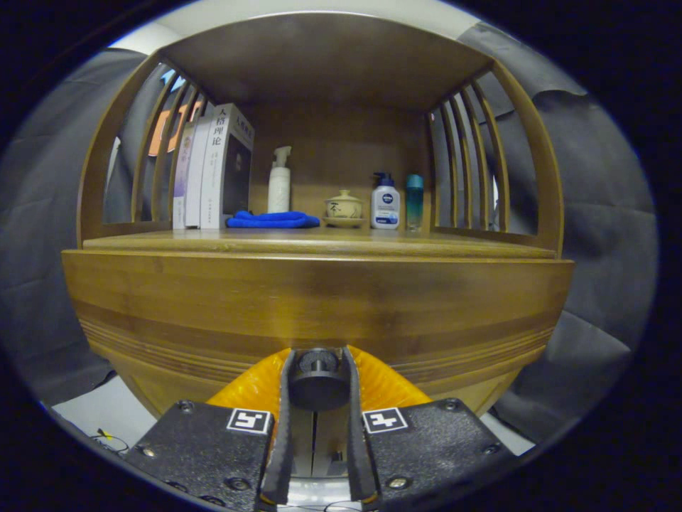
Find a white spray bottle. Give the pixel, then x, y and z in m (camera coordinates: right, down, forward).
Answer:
(279,186), at (-0.143, -0.190, 0.508)

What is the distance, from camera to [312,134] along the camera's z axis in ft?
1.862

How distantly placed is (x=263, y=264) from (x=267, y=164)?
0.536 meters

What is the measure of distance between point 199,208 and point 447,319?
1.474ft

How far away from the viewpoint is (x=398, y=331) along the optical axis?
0.152 metres

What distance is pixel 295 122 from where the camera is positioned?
0.544 metres

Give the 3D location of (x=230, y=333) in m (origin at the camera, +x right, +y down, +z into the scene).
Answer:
(-0.077, 0.063, 0.139)

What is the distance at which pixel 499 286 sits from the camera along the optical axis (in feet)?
0.508

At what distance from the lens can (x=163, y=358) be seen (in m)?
0.137

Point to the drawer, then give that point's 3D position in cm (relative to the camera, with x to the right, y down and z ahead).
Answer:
(316,313), at (-1.6, 4.3, 14.4)

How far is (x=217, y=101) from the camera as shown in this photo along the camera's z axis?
0.378 metres

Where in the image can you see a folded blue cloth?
(272, 220)

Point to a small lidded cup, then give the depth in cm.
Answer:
(344,208), 52.4 cm

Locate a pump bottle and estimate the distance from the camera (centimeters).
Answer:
(385,203), 55.0 centimeters

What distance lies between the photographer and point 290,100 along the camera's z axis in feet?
1.465

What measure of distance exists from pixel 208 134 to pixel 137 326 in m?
0.434

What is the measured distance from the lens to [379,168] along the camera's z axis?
601 millimetres

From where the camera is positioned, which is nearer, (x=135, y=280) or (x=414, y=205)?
(x=135, y=280)

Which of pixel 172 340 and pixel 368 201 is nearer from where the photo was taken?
pixel 172 340

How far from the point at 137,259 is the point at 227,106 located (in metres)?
0.435

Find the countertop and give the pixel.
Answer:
(316, 243)

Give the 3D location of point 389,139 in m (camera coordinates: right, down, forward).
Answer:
(0.152, -0.398, 0.587)
